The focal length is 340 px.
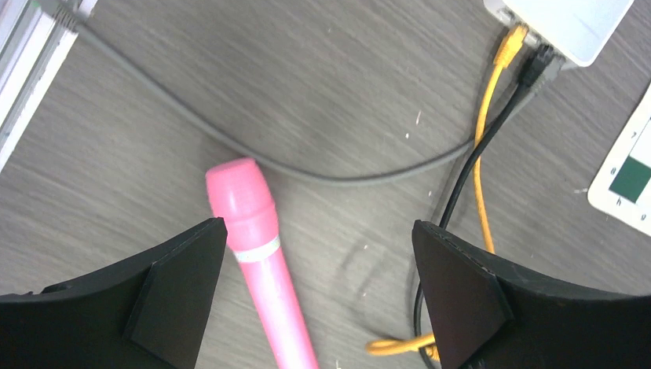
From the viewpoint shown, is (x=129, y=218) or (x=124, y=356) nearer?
(x=124, y=356)

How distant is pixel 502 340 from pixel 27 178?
31.1 centimetres

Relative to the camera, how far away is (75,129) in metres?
0.244

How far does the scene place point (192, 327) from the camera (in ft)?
0.369

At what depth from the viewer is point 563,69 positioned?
0.294 meters

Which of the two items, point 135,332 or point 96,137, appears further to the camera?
point 96,137

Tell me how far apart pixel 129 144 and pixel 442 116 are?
0.250m

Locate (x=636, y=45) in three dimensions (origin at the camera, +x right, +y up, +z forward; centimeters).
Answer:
(27.9, 12.5, 30.3)

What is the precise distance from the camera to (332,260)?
0.970ft

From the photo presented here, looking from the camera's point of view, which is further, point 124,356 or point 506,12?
point 506,12

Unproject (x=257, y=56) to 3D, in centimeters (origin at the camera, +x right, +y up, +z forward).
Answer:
(-5.1, 9.6, 25.5)

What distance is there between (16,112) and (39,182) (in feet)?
0.170

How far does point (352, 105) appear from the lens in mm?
273

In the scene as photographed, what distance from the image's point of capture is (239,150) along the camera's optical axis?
263 mm

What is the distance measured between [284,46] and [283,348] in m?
0.236

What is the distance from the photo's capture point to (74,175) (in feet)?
0.819

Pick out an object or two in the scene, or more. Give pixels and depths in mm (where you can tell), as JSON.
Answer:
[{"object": "black plug", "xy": [535, 68], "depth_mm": 277}, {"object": "grey cable", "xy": [305, 171]}, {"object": "cables", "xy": [396, 347]}, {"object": "yellow plug", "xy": [511, 43], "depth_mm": 269}]

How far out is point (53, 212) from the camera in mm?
252
